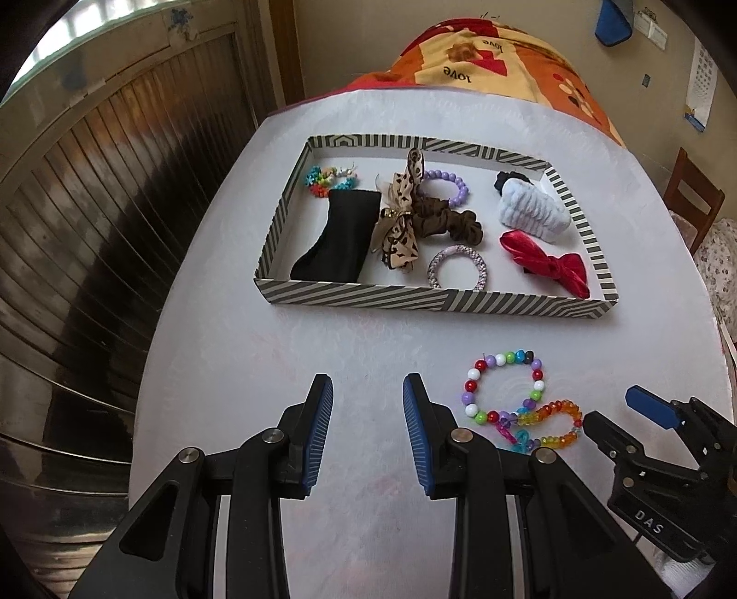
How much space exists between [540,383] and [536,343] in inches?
1.51

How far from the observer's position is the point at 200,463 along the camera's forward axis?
0.061m

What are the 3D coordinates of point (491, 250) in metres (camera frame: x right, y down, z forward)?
(0.121, -0.058, 0.258)

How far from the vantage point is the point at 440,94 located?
0.345 metres

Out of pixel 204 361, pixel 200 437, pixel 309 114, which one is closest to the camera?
pixel 200 437

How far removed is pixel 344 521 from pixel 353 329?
144 mm

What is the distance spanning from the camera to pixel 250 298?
233 mm

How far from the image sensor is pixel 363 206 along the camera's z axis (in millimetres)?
236

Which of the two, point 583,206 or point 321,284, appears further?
point 583,206

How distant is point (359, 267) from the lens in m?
0.229

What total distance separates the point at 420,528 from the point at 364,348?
0.464ft

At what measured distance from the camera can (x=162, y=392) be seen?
19.0 cm

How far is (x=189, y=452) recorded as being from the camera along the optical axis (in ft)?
0.210

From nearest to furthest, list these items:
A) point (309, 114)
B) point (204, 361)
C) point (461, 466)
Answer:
point (461, 466) → point (204, 361) → point (309, 114)

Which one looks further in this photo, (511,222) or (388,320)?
(511,222)

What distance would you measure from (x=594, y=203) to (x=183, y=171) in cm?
64.5

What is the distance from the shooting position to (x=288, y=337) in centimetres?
21.6

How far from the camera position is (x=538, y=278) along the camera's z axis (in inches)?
9.53

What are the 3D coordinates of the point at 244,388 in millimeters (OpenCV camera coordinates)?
(-95, 61, 196)

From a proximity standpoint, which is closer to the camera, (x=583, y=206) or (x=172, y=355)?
(x=172, y=355)

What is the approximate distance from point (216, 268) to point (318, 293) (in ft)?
0.401

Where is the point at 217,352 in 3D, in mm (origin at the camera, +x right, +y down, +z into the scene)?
(-125, 36, 209)

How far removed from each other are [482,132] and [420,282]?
0.925ft
